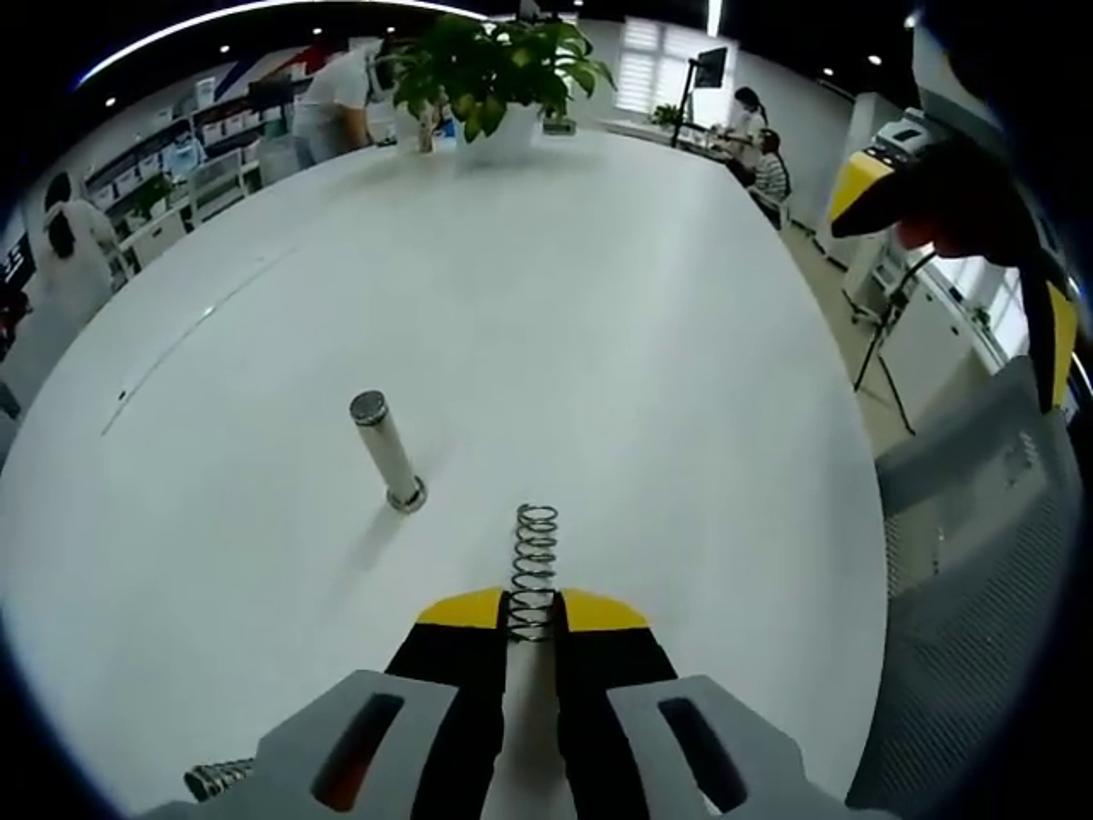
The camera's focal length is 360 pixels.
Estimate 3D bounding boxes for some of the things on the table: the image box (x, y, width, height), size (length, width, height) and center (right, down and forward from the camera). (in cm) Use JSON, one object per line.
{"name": "silver metal cylinder", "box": [350, 391, 77, 121], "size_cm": [1.2, 1.2, 5.7], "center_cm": [-5.4, 1.8, 11.8]}

